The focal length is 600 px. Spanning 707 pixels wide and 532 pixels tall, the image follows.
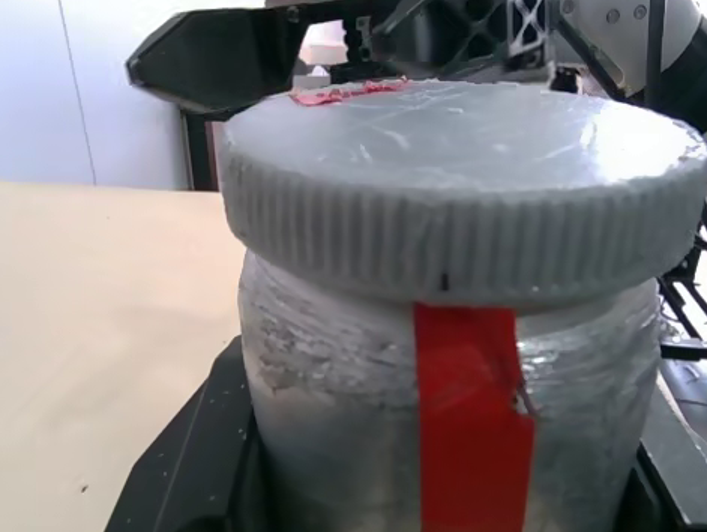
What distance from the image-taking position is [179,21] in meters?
0.15

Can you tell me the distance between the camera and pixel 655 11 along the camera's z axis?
0.24 meters

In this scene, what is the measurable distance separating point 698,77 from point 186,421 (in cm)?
27.6

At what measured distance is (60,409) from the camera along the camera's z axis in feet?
1.09

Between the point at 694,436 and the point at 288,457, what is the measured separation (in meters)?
0.04

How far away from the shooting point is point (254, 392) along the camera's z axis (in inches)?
2.53

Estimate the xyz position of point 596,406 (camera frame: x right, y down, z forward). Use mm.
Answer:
(24, 14, 56)

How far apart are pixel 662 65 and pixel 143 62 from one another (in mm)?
220

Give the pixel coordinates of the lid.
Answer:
[463,181]

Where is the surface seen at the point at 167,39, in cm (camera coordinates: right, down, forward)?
(-4.4, -5.4, 14.6)

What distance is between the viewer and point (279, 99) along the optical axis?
7.2cm

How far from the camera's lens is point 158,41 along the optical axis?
0.14 metres

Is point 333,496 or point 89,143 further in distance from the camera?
point 89,143

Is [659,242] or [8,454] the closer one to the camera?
[659,242]

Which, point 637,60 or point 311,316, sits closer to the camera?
point 311,316

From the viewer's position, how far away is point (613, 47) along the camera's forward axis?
0.26 m

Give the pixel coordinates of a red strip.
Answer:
(470, 453)

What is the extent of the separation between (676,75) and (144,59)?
225 millimetres

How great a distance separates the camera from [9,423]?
12.65 inches
